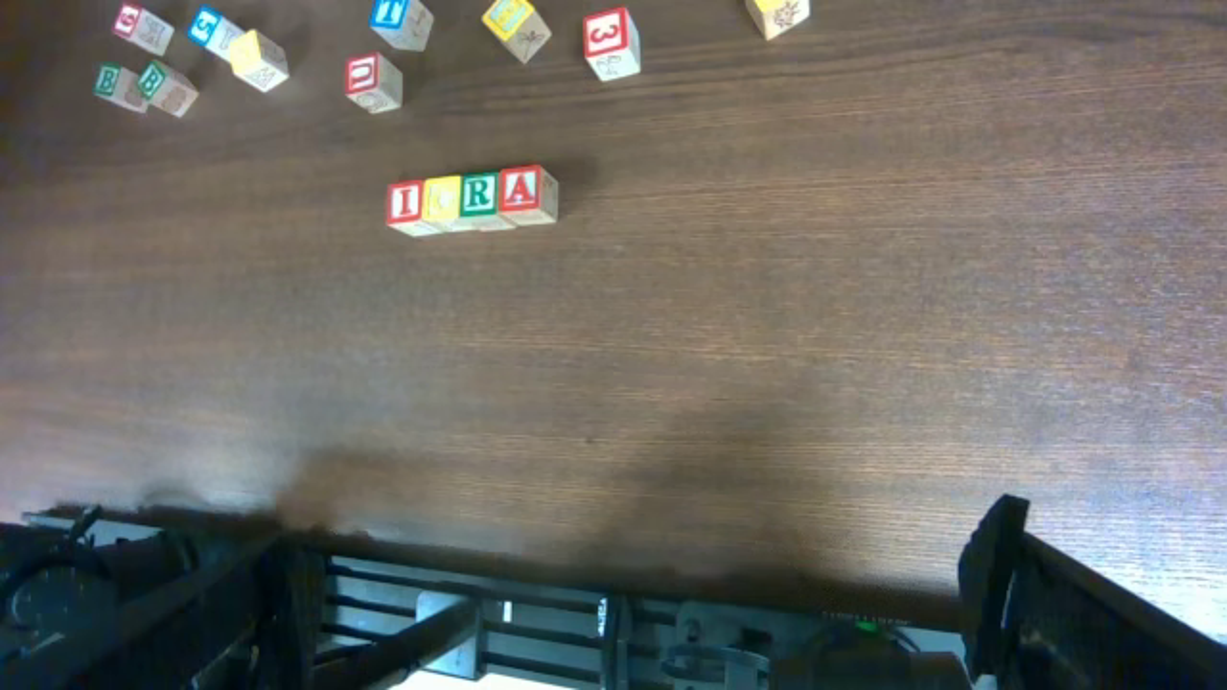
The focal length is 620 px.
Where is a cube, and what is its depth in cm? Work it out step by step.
Pixel: (610, 35)
Endpoints: (586, 51), (640, 37)
Span in the image = √((640 - 586)² + (51 - 37)²) = 56 px
Actual span ≈ 3.7 cm
Distance = focal length × actual span / span in the image = 620 × 3.7 / 56 = 41.0 cm
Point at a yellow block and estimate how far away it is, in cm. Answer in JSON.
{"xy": [441, 184], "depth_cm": 43.3}
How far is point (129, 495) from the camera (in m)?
0.539
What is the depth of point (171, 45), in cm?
59.1
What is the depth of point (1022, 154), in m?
0.345
